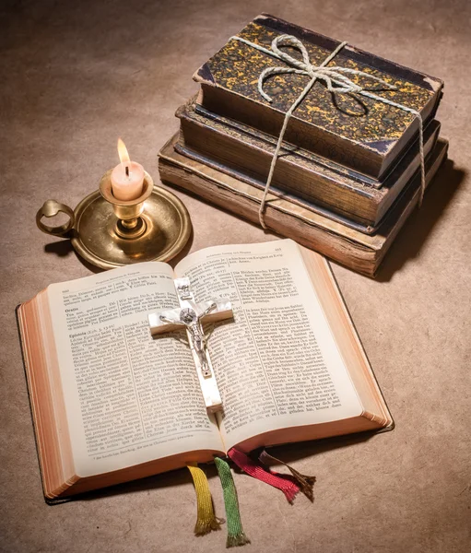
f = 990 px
The 3D distance between the old hardcover book near column 156, row 381 and the open book page near column 125, row 371 comes to 2.2cm.
The 3D distance between the gold patterned book cover near column 321, row 108 and the brass candle holder near column 123, row 225 comes to 17.2cm.
The 3D distance between the worn leather book cover near column 297, row 215 and the spot at pixel column 132, row 33 comes to 26.9cm.
